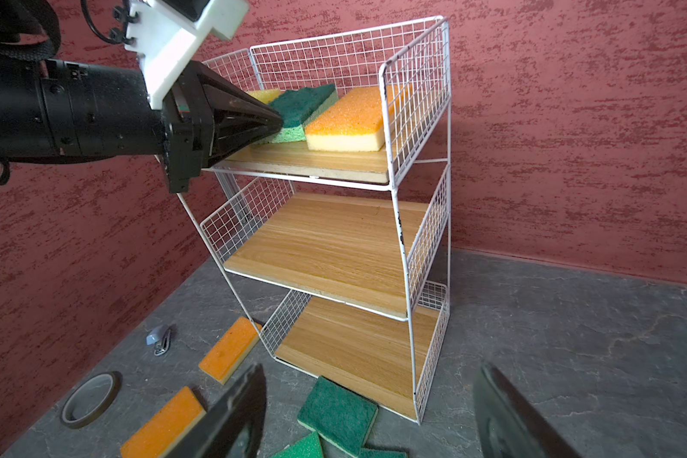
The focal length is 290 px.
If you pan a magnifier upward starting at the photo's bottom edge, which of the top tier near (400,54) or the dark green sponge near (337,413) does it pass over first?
The dark green sponge
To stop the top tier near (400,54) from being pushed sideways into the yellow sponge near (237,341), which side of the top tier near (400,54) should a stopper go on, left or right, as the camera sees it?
Left
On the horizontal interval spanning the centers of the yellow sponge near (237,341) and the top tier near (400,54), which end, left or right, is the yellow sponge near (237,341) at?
Left
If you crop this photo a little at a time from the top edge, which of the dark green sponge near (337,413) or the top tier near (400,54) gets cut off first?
The top tier
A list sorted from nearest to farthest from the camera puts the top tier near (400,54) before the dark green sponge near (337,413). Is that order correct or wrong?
Correct
